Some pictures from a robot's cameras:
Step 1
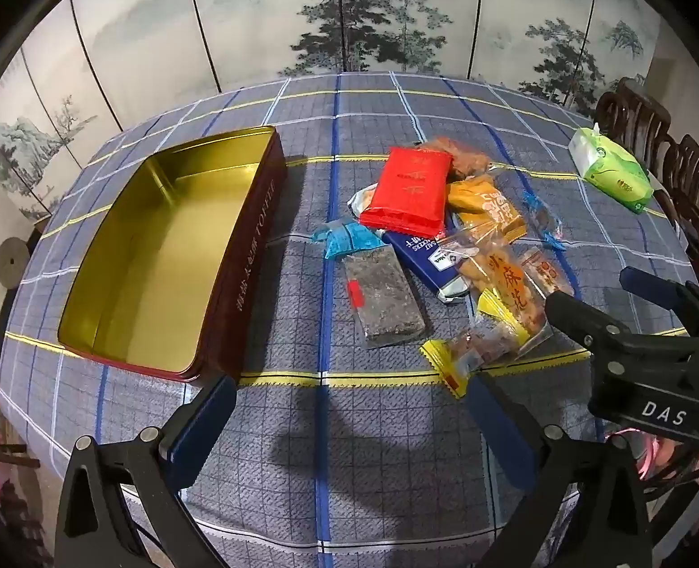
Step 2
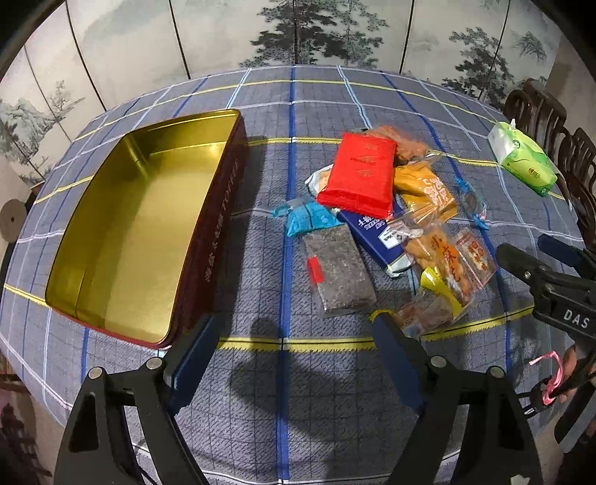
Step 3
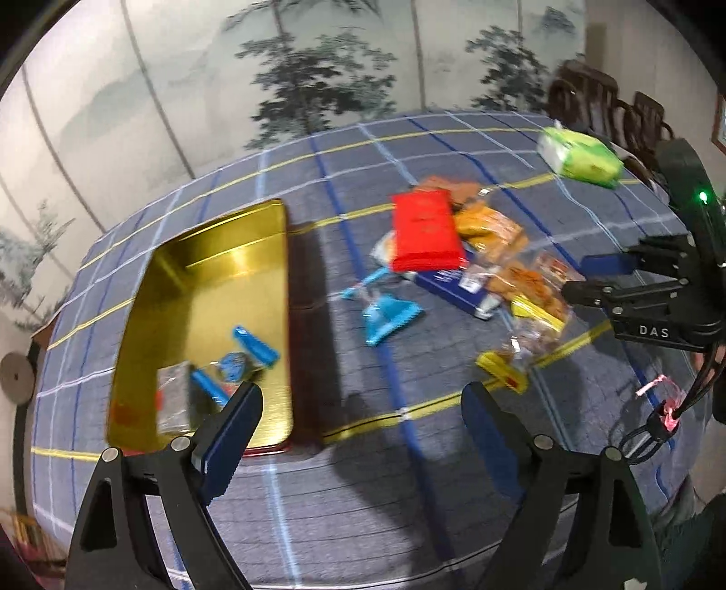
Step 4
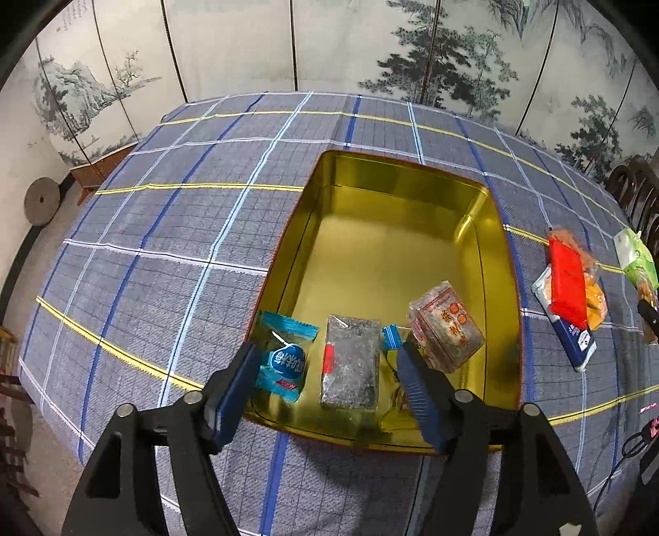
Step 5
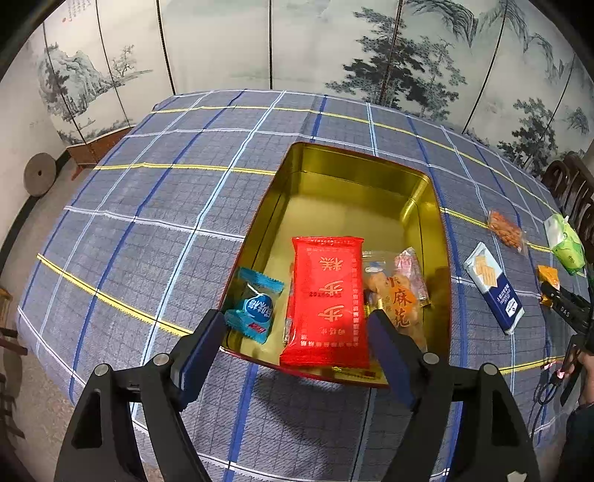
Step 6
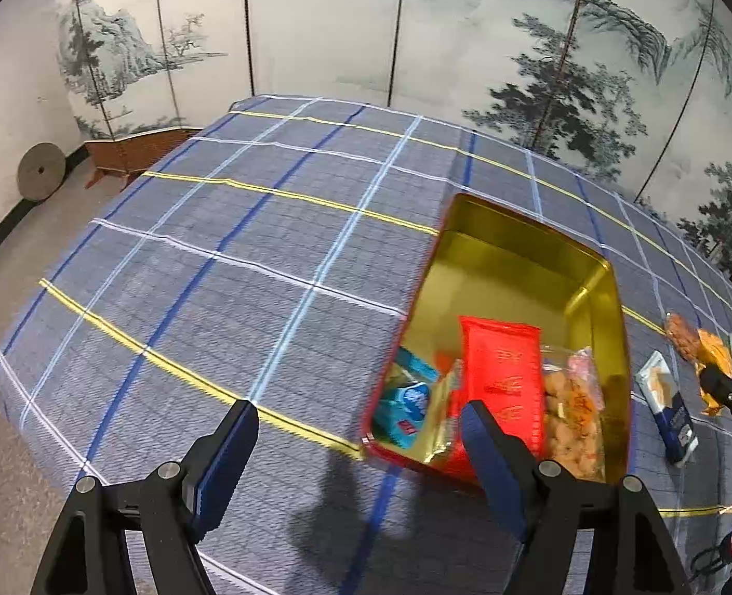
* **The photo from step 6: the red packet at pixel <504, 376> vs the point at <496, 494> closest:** the point at <496, 494>
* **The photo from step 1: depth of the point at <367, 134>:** 295 mm
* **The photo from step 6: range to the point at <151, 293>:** 241 mm
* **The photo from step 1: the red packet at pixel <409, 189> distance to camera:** 201 mm
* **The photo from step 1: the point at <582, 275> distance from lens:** 188 mm
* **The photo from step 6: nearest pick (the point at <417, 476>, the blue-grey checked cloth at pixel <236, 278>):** the point at <417, 476>
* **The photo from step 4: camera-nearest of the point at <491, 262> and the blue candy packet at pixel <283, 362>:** the blue candy packet at pixel <283, 362>
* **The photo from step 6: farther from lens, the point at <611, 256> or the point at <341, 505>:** the point at <611, 256>
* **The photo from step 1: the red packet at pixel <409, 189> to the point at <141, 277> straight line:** 254 mm
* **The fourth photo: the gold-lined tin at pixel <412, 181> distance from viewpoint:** 232 mm
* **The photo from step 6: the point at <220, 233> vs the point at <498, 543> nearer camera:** the point at <498, 543>
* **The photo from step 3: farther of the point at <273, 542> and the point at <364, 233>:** the point at <364, 233>
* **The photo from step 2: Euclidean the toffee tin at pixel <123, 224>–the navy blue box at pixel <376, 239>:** 259 mm
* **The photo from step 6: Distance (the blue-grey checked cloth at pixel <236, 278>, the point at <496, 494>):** 247 mm
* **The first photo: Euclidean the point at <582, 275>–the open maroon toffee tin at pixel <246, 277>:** 284 mm
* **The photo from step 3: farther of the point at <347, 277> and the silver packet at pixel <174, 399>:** the point at <347, 277>
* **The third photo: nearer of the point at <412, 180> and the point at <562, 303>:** the point at <562, 303>
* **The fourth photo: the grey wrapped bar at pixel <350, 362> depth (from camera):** 150 mm
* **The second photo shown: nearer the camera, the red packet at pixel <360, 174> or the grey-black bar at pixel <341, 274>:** the grey-black bar
